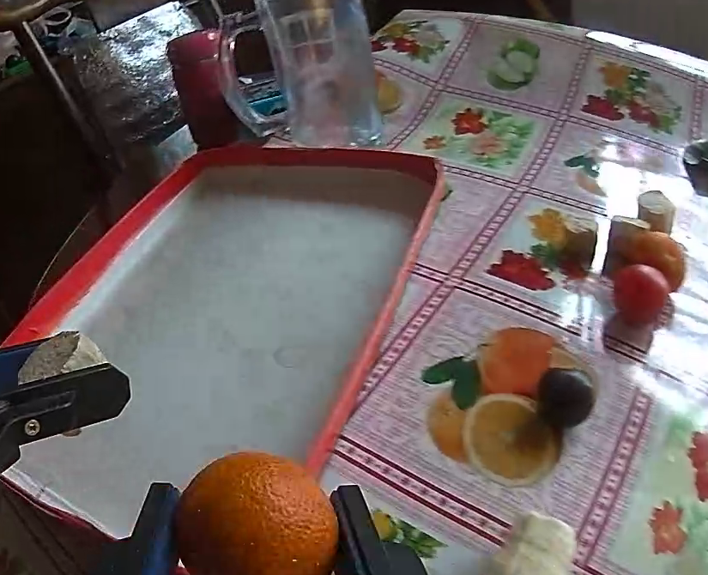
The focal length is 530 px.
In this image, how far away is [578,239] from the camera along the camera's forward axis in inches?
11.89

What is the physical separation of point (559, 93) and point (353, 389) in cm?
38.6

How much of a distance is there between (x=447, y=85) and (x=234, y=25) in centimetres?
22.0

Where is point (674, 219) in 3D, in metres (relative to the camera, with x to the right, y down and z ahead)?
(0.233, -0.056, 0.329)

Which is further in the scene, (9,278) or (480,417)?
(9,278)

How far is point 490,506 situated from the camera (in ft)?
0.64

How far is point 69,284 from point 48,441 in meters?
0.11

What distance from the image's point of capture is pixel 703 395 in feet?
0.72

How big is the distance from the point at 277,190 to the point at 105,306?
0.508 ft

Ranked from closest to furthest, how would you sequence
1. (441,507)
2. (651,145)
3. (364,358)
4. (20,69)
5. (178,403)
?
(441,507)
(364,358)
(178,403)
(651,145)
(20,69)

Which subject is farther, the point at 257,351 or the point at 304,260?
the point at 304,260

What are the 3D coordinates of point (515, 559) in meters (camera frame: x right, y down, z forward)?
(0.058, 0.087, 0.154)

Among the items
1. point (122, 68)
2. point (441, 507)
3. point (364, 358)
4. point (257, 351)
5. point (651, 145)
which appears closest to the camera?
point (441, 507)

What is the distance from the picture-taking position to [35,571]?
0.589ft

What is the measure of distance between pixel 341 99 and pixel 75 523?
0.34 m

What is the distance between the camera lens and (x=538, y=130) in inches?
16.92

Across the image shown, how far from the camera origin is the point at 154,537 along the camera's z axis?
86mm

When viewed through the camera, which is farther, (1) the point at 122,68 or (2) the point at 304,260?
(1) the point at 122,68

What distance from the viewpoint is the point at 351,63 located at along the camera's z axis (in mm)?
377

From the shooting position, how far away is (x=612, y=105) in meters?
0.43

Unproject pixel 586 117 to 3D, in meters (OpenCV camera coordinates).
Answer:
(0.214, -0.157, 0.429)

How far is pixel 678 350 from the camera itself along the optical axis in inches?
9.62

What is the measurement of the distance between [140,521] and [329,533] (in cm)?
3.8
